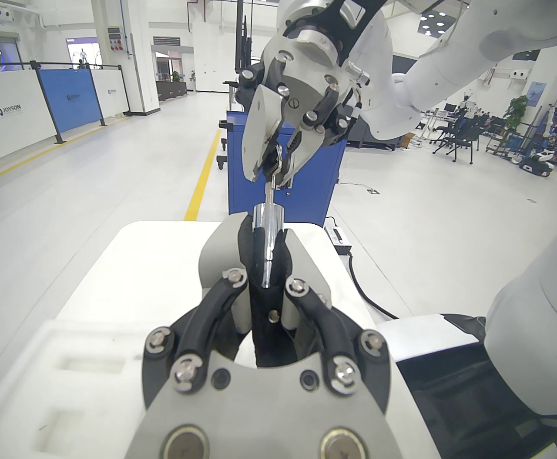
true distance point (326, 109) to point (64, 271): 163 centimetres.
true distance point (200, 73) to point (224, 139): 464 centimetres.
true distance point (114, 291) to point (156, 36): 788 centimetres.
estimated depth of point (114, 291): 41 centimetres.
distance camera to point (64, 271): 116 centimetres.
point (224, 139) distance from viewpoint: 318 centimetres.
